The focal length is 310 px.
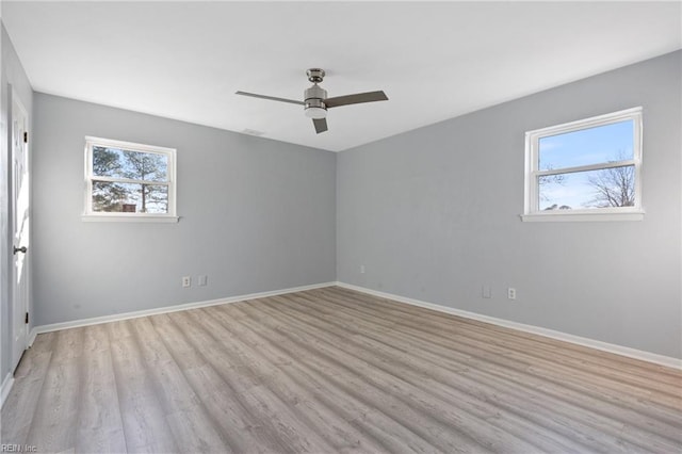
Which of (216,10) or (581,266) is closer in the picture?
(216,10)

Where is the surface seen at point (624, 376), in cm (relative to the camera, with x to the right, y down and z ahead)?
(225, 119, 249)

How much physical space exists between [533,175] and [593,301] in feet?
4.77

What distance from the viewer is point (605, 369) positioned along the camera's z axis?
8.59ft

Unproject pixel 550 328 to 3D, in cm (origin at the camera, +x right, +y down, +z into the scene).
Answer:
(225, 109, 338)

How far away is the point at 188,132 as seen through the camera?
452 centimetres

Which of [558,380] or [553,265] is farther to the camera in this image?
[553,265]

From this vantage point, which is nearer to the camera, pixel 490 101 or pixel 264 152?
pixel 490 101

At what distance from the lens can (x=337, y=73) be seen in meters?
3.01

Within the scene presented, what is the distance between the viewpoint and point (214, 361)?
276 centimetres

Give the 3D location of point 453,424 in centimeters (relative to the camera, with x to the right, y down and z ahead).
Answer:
(67, 119, 188)

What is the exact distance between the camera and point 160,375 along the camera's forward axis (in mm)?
2502

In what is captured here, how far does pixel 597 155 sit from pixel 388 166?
2785 mm

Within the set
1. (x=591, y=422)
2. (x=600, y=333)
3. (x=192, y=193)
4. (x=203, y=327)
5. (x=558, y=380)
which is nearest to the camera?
(x=591, y=422)

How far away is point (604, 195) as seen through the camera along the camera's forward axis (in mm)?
3119

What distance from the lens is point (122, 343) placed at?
3.17m

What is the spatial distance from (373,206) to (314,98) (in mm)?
2861

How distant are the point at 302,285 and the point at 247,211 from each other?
5.50ft

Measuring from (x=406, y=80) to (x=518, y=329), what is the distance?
302 centimetres

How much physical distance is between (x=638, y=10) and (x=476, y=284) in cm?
292

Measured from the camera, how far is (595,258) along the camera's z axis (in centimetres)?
309

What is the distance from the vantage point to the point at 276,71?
300 cm

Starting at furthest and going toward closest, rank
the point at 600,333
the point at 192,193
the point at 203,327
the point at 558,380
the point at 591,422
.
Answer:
the point at 192,193 > the point at 203,327 > the point at 600,333 > the point at 558,380 > the point at 591,422
